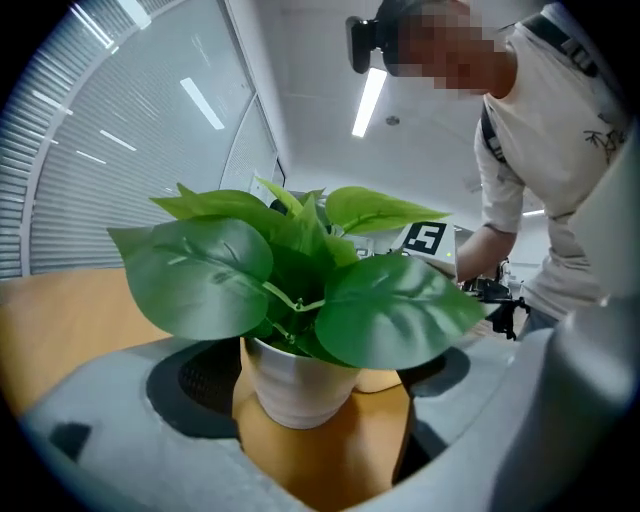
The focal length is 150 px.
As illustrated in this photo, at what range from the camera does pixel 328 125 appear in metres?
2.393

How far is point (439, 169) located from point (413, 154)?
0.665m

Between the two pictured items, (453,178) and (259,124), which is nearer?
(259,124)

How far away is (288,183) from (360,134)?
1.694 m

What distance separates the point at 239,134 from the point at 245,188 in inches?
20.61

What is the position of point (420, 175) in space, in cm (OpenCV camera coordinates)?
(212.3, -167.6, 267.8)

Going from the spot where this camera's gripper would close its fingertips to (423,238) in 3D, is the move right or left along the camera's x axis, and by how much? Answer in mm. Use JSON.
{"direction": "right", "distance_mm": 130}

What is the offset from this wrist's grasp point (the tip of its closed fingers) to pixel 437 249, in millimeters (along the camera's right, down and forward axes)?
(135, -58, 49)

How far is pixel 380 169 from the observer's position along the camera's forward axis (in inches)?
115.02

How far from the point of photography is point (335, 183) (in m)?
3.066

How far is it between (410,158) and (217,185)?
3.427 meters

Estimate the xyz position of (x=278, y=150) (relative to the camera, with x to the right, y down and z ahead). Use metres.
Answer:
(-0.669, -1.613, 2.041)

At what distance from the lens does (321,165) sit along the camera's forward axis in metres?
3.035

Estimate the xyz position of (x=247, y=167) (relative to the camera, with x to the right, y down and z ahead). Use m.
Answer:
(-0.747, -0.874, 1.318)

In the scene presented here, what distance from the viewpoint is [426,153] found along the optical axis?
2364 mm

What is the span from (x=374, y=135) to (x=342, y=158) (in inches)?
33.70

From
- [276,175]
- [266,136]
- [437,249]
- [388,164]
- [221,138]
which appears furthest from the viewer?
[388,164]

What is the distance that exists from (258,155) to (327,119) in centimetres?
175.7

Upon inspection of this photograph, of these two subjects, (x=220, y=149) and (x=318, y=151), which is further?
(x=318, y=151)

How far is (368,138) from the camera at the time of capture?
2.547 m

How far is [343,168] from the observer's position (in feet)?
10.048

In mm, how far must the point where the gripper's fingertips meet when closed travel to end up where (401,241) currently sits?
162

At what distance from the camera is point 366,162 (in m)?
2.974

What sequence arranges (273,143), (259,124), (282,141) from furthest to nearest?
(282,141) > (273,143) > (259,124)

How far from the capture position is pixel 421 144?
2255 millimetres

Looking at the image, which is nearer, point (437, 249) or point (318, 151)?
point (437, 249)
